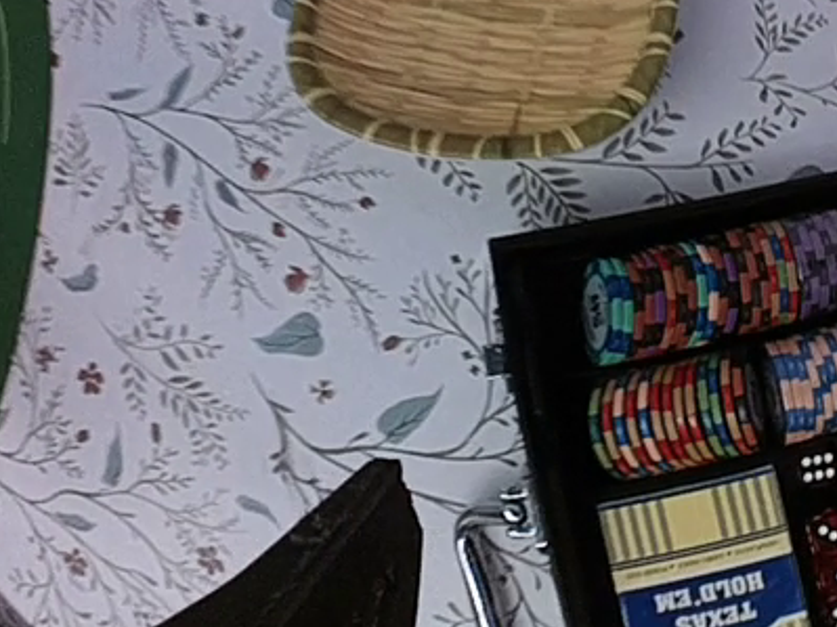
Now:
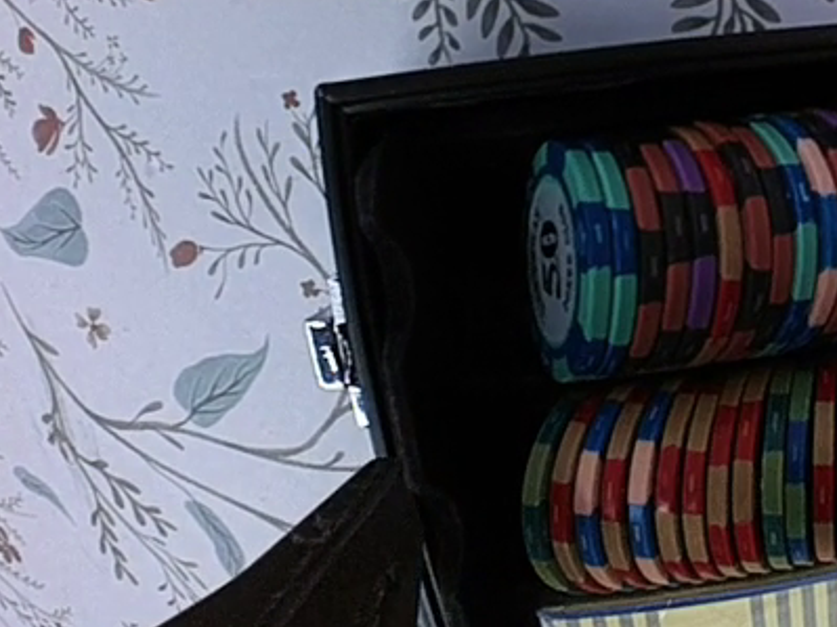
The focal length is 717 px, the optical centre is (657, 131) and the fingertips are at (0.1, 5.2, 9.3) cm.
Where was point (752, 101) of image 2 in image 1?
[679, 235]
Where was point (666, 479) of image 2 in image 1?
[654, 396]
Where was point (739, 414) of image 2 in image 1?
[686, 367]
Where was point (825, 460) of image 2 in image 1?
[726, 382]
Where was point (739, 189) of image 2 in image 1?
[672, 264]
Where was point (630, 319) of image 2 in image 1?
[632, 320]
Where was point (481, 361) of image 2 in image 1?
[565, 363]
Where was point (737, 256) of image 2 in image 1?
[673, 290]
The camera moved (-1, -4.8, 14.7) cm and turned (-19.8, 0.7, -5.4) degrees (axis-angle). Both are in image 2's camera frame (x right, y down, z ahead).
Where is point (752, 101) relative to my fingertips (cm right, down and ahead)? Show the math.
Same point in image 1: (679, 235)
Lens distortion: small
Corrected for the turn = (679, 235) rotated by (19.8, -0.7, 5.4) degrees = (672, -14)
Parallax in y = -14 - 101 = -115 px
Pixels from centre = -14 - 131 = -145 px
Depth = (focal length * move down - pixels from centre * move ahead) / parallax = (717 * (-4.8) - (-145) * 14.7) / (-115) = (-3441.6 - (-2131.5)) / (-115) = -1310.1 / (-115) = 11.4 cm
Right of the camera = (x - centre x) * depth / focal length = (752 - 657) * 11.4 / 717 = 1.5 cm
Down from the camera = (y - centre y) * depth / focal length = (101 - 131) * 11.4 / 717 = -0.5 cm
Offset = (right, down, depth) - fingertips = (1.5, -0.5, 11.4) - (0.1, 5.2, 9.3) = (1.4, -5.7, 2.1) cm
Between the fingers? no
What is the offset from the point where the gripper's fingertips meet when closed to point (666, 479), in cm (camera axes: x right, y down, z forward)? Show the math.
Same point in image 1: (654, 396)
Lens distortion: noticeable, but triangulation still works here
Corrected for the turn = (654, 396) rotated by (19.8, -0.7, 5.4) degrees = (634, 136)
Parallax in y = 136 - 479 = -343 px
Pixels from centre = 136 - 131 = 5 px
Depth = (focal length * move down - pixels from centre * move ahead) / parallax = (717 * (-4.8) - 5 * 14.7) / (-343) = (-3441.6 - 73.5) / (-343) = -3515.1 / (-343) = 10.2 cm
Right of the camera: about 0.1 cm
Down from the camera: about 5.4 cm
Offset = (right, down, depth) - fingertips = (0.1, 5.4, 10.2) - (0.1, 5.2, 9.3) = (0.0, 0.2, 0.9) cm
Between the fingers? maybe
